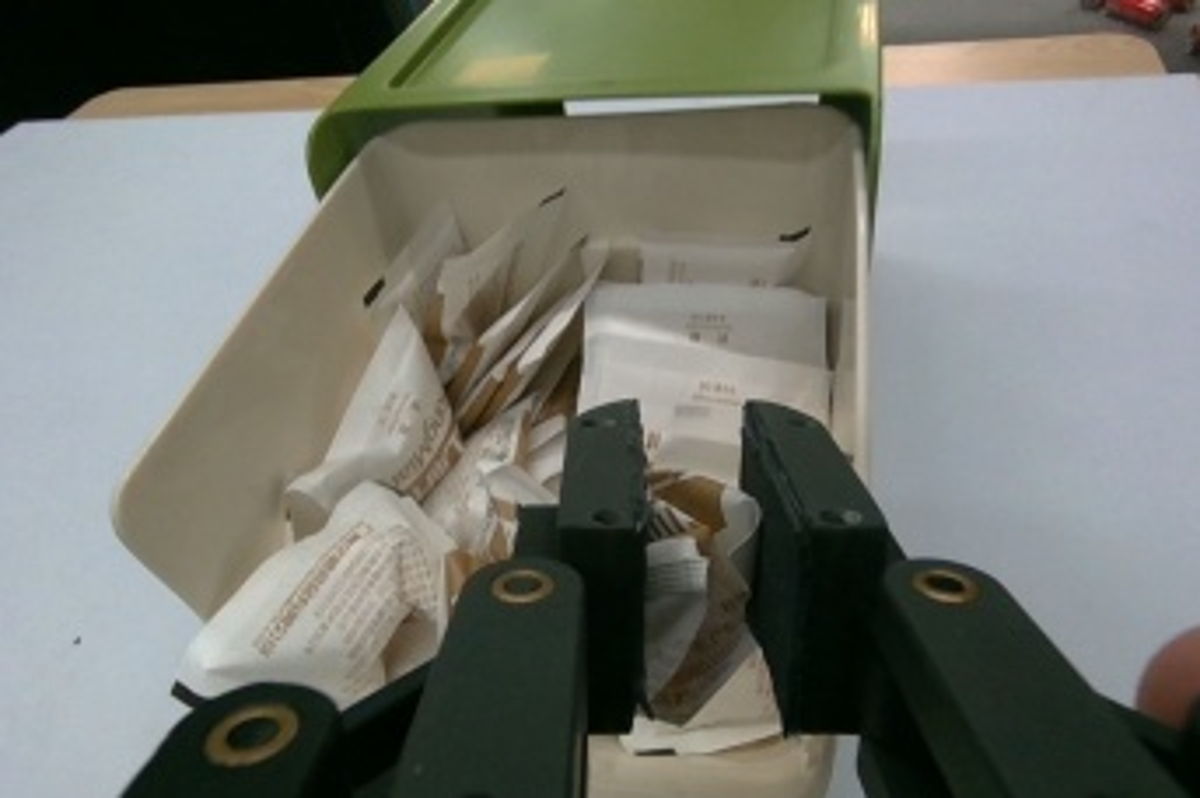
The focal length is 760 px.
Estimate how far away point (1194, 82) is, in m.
0.375
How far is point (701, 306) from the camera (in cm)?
21.2
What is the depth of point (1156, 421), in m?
0.250
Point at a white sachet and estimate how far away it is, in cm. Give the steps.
Position in the image: (397, 446)
Edges: (345, 420), (437, 478)
Size in the image = √((437 − 345)² + (478 − 420)²) = 109 px
Real size ≈ 2.9 cm
Distance = focal length × real size / size in the image = 760 × 2.9 / 109 = 20.2 cm
